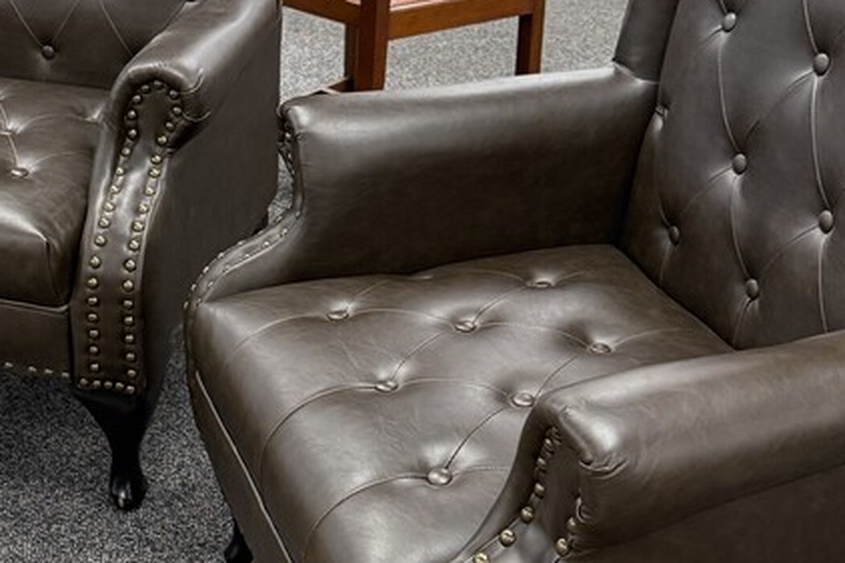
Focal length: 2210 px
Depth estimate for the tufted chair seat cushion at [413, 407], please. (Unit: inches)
79.9 in
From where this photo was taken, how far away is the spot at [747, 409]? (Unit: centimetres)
172.0 cm
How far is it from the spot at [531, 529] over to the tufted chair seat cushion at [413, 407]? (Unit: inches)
11.5 in
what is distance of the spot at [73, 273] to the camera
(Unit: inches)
94.1 in
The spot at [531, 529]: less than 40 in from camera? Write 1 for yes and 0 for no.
0
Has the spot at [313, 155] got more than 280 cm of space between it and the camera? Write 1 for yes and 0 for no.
0
